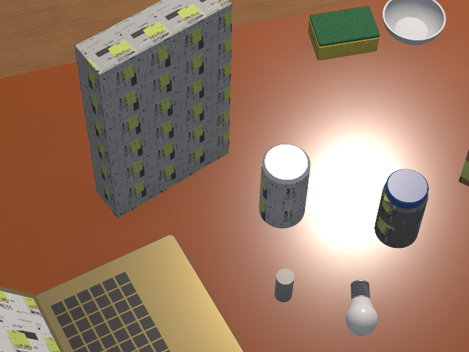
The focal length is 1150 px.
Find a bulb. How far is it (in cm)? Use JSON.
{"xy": [360, 310], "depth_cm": 151.2}
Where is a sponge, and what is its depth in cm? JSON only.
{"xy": [343, 33], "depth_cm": 178.4}
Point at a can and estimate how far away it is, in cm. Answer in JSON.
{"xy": [283, 185], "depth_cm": 153.6}
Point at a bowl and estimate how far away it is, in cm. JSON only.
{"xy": [414, 20], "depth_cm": 184.9}
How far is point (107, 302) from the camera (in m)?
1.55
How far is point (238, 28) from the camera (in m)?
1.84
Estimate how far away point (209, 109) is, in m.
1.58
